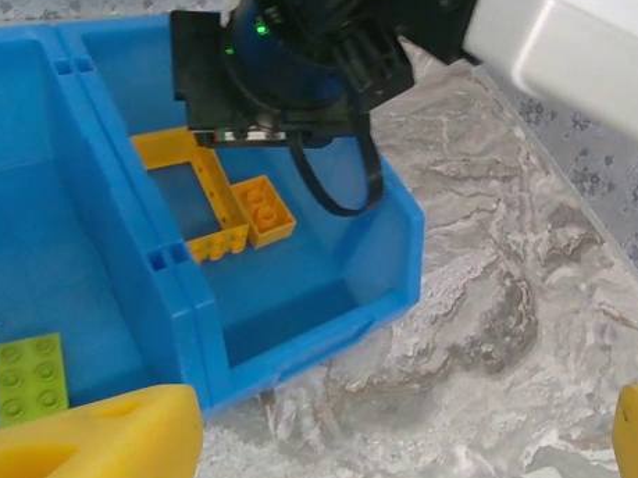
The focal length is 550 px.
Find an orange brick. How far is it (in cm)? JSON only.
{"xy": [264, 211], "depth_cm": 40.9}
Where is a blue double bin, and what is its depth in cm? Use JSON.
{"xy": [324, 295], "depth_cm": 41.2}
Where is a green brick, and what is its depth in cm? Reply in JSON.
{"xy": [29, 378], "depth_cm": 29.4}
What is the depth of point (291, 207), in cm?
44.0
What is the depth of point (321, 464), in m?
0.348
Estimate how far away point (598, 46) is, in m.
0.125
